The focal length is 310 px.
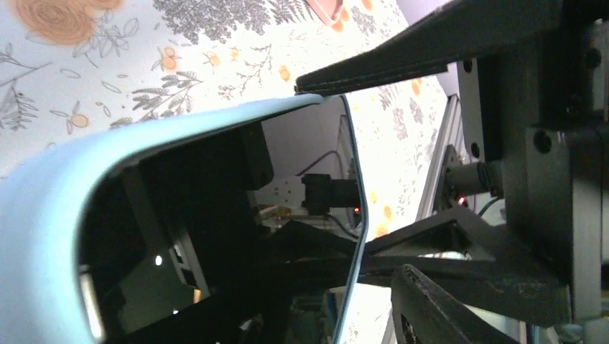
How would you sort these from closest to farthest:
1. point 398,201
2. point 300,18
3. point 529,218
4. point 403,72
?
point 403,72 → point 529,218 → point 300,18 → point 398,201

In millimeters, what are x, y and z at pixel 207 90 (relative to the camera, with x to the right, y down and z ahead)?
(-90, -74, 285)

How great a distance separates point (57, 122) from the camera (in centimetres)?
19.8

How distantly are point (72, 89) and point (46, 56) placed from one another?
24 millimetres

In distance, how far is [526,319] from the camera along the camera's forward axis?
0.111m

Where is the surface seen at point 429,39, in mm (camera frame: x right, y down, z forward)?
(36, -39, 91)

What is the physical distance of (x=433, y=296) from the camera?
0.069 meters

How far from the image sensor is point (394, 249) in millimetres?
146

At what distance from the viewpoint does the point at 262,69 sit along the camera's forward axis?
1.119 feet

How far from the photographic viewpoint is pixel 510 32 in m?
0.083

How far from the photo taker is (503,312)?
0.371ft

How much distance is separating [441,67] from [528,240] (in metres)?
0.082

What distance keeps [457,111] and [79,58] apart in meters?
0.794

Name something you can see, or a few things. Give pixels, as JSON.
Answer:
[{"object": "light-blue phone case", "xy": [50, 229]}]

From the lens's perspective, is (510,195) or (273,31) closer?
(510,195)

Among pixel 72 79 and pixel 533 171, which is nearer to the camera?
pixel 533 171

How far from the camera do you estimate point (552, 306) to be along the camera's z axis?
107 mm

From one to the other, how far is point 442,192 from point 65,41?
581 mm
